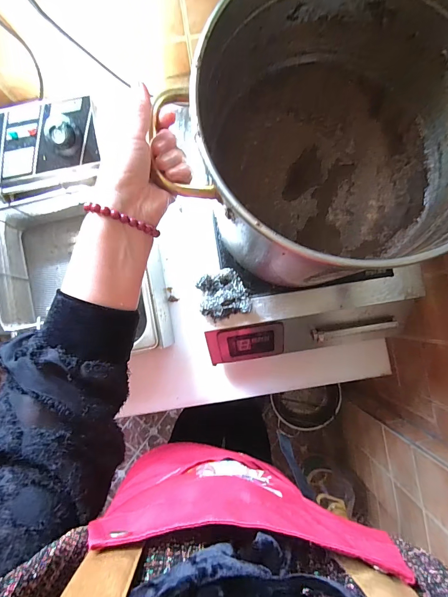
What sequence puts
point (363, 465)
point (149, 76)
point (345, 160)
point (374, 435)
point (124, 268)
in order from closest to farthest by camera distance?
point (124, 268)
point (345, 160)
point (149, 76)
point (374, 435)
point (363, 465)

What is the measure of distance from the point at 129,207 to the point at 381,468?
1065 mm

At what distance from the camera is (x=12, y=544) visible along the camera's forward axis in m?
0.18

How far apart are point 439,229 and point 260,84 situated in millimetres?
268

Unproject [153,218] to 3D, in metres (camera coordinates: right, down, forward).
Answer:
(-0.063, -0.072, 0.295)

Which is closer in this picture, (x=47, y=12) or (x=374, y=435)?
(x=47, y=12)

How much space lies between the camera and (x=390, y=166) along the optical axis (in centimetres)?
41.4

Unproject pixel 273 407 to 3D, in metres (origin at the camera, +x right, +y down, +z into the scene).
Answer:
(0.196, 0.434, 1.312)

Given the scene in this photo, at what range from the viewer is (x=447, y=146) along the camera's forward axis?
14.98 inches

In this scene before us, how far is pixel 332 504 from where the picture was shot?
103.4 centimetres

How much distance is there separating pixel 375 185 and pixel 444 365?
514 millimetres

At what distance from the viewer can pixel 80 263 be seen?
28.0cm

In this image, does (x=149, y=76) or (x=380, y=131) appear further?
(x=149, y=76)

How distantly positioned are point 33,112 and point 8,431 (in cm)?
48.4

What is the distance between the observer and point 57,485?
0.23 meters

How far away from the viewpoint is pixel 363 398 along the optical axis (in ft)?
3.77

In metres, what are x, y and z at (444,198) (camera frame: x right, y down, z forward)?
(0.255, -0.117, 0.379)

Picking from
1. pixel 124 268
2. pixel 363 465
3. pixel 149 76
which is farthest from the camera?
pixel 363 465

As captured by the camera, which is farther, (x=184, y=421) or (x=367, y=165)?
(x=184, y=421)

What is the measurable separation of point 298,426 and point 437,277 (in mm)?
852

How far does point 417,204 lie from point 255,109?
23.6 cm

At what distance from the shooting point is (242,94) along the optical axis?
1.312ft

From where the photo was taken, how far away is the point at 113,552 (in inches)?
7.64
